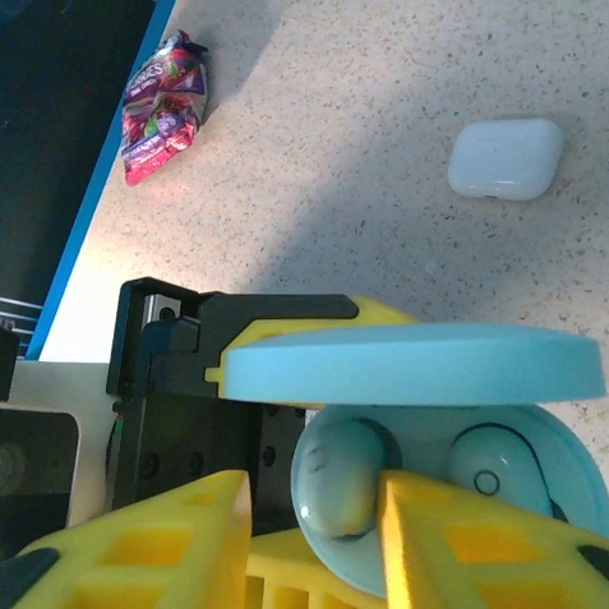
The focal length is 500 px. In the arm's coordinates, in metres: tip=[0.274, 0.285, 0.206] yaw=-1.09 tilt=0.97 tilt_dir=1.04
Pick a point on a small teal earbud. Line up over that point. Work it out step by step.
Small teal earbud: pixel (344, 457)
Going straight down, the gripper lands at: (314, 495)
Offset right in the image ≈ 0.006 m
Offset up in the image ≈ 0.007 m
Image right, in the arm's axes = (cos(yaw), sin(yaw)) = (cos(-1.09), sin(-1.09)) = (0.462, -0.887)
Image up, in the arm's axes = (-sin(yaw), cos(yaw)) = (0.887, 0.462)
Move = offset right * image right + offset up * image up = 0.006 * (0.462, -0.887) + 0.007 * (0.887, 0.462) = (0.009, -0.002) m
Goal = tip + move = (0.274, 0.285) + (0.009, -0.002) = (0.283, 0.283) m
Length of the move = sqrt(0.009^2 + (-0.002)^2) = 0.009 m
Lined up to begin with (within 0.02 m)? 0.009 < 0.02, so yes
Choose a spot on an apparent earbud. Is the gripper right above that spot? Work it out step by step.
Apparent earbud: pixel (493, 464)
Going straight down, the gripper lands at: (314, 495)
Offset right in the image ≈ 0.032 m
Offset up in the image ≈ 0.005 m
Image right, in the arm's axes = (cos(yaw), sin(yaw)) = (cos(-1.09), sin(-1.09)) = (0.462, -0.887)
Image up, in the arm's axes = (-sin(yaw), cos(yaw)) = (0.887, 0.462)
Move = offset right * image right + offset up * image up = 0.032 * (0.462, -0.887) + 0.005 * (0.887, 0.462) = (0.019, -0.026) m
Goal = tip + move = (0.274, 0.285) + (0.019, -0.026) = (0.293, 0.259) m
Length of the move = sqrt(0.019^2 + (-0.026)^2) = 0.032 m
Lined up (within 0.02 m)? 0.032 >= 0.02, so no
